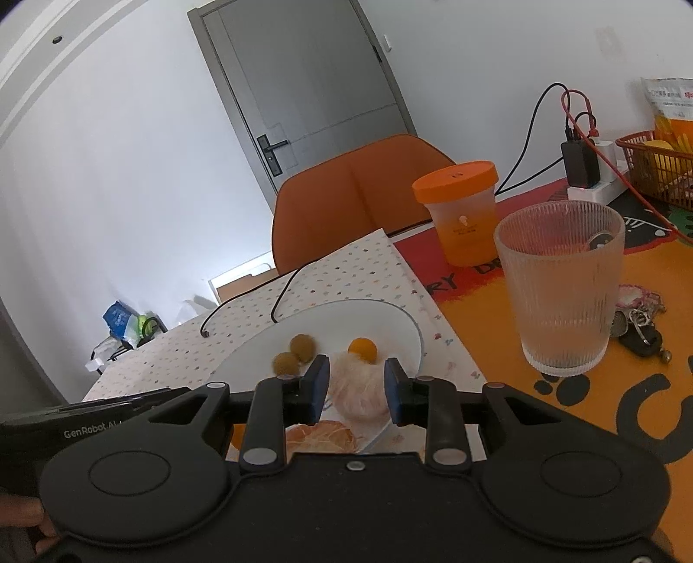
[INFO] the spot at x=415, y=188 depth (from camera): 0.35 m.
[INFO] the spot at x=228, y=112 depth (from camera): 1.43 m.
[INFO] the spot at x=104, y=262 depth (from camera): 1.63 m.
[INFO] the spot at x=172, y=200 depth (from camera): 1.58 m.
[INFO] the spot at x=603, y=357 depth (from camera): 0.18 m.
